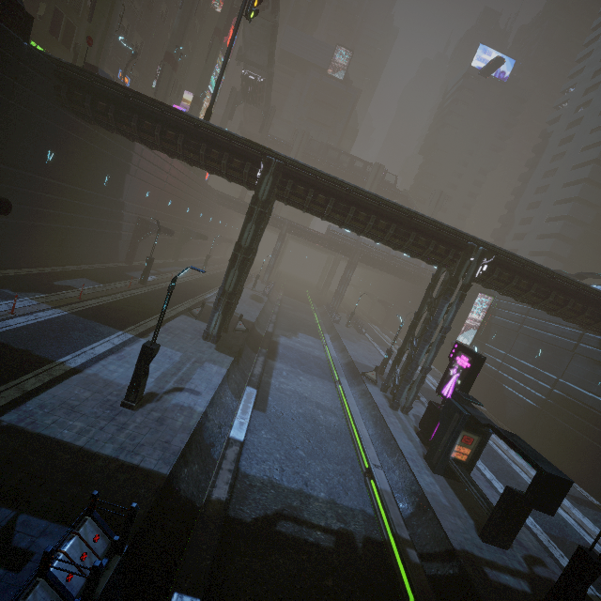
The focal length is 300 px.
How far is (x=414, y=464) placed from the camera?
14820 mm

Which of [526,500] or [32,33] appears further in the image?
[32,33]

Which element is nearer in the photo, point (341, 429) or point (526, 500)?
point (526, 500)

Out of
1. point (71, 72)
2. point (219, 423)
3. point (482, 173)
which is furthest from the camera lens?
point (482, 173)

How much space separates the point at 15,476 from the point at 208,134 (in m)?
16.8

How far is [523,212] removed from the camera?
57.0 m

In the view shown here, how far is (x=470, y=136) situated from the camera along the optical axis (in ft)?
244

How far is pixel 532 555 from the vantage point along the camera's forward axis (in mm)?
11719

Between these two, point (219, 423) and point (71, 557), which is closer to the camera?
point (71, 557)

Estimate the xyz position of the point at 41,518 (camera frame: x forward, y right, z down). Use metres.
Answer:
(6.60, -5.68, 4.79)

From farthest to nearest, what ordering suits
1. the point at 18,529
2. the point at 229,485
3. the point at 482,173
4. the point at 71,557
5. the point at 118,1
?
the point at 482,173 → the point at 118,1 → the point at 229,485 → the point at 18,529 → the point at 71,557

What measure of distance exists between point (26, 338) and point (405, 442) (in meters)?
18.8

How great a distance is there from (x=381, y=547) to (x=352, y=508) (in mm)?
1596

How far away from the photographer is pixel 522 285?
18938 millimetres

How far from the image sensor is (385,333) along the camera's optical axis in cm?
5359

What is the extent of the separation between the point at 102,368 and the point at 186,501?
6680 millimetres

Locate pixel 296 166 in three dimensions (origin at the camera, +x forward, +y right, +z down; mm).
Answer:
(17844, -251, -7946)

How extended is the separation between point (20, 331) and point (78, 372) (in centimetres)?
379

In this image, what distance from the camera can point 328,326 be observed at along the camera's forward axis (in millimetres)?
43469

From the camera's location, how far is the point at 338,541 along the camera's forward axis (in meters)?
10.3

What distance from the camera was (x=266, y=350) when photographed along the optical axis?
23125mm

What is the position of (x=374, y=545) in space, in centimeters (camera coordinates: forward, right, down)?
(1069, 262, 870)

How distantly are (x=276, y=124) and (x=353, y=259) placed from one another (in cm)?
4534
